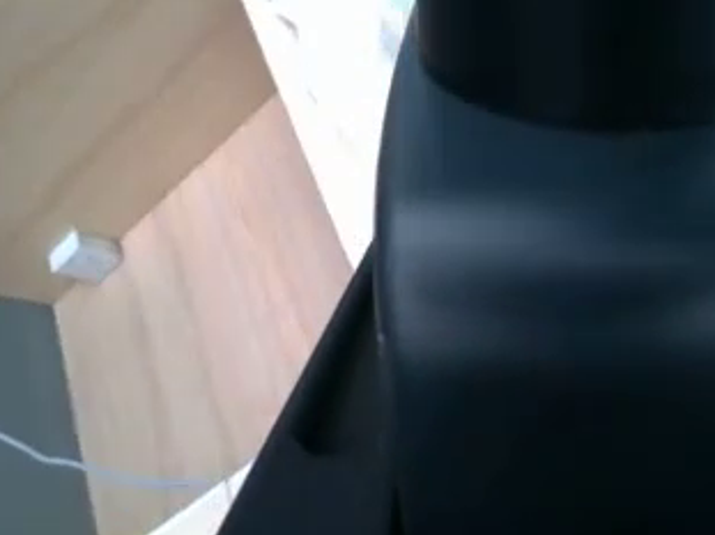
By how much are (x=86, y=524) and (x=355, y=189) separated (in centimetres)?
102.0

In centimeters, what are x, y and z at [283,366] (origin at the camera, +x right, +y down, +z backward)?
(-9.8, 14.0, -110.9)

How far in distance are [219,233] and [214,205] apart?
0.172 feet

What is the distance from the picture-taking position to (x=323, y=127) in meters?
0.442

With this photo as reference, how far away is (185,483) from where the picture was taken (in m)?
1.179

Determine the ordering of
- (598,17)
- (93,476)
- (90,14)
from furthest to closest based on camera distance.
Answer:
(93,476) > (90,14) > (598,17)

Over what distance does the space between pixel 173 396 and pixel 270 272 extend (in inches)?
10.05

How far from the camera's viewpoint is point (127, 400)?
1308 millimetres

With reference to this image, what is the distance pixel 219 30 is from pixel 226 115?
165mm

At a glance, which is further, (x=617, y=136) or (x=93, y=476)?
(x=93, y=476)

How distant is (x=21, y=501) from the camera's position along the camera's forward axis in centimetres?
122.2

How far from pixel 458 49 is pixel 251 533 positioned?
4.9 cm

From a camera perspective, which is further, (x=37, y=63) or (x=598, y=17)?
(x=37, y=63)

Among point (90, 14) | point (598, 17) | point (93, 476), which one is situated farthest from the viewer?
point (93, 476)

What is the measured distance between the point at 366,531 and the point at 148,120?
120.6cm

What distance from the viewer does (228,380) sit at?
1174 mm

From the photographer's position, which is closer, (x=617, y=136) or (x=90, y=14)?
(x=617, y=136)

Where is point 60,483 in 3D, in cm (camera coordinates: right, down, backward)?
(-44.7, 33.4, -127.6)

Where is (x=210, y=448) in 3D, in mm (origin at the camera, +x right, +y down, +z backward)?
(-207, 266, -1166)

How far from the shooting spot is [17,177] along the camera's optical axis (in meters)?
1.223

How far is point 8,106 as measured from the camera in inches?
44.00

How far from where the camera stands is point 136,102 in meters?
1.178

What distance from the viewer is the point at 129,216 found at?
1.371 m
